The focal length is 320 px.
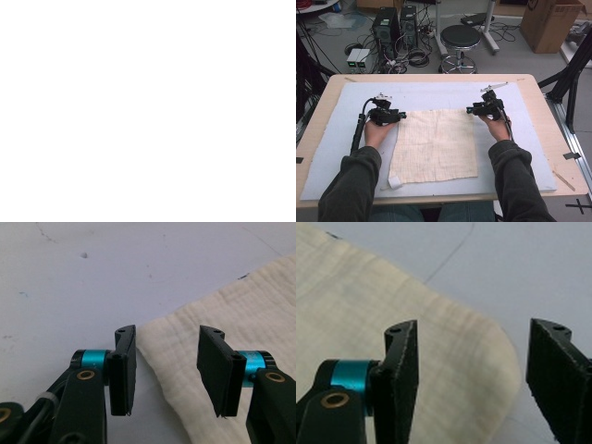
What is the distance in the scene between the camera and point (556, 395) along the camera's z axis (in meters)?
0.083

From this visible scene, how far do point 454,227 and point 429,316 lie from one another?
73mm

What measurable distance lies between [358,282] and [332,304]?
0.022 m

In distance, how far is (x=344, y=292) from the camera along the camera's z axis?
199mm

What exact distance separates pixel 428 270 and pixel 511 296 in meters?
0.055

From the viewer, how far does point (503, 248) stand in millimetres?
197

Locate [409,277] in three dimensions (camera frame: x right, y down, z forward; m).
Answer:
(-0.022, -0.035, 0.197)

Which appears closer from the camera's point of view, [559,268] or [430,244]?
[559,268]

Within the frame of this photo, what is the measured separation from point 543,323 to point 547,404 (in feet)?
0.081

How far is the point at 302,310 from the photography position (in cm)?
19.7

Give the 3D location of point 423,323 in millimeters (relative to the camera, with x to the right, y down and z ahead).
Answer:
(-12, -5, 178)

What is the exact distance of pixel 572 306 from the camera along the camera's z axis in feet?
0.556

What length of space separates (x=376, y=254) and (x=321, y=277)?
0.130 ft

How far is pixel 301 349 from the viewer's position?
18.2 centimetres

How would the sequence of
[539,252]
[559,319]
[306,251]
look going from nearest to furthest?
[559,319] → [539,252] → [306,251]

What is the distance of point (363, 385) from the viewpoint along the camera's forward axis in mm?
76

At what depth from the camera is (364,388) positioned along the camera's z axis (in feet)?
0.249

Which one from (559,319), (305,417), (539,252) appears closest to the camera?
(305,417)

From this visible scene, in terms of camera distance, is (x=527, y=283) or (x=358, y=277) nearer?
(x=527, y=283)

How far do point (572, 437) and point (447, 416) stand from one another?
0.082 m

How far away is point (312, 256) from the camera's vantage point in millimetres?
222

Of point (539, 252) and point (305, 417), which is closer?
point (305, 417)

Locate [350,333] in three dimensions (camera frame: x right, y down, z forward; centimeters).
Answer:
(-5.5, 0.0, 18.2)
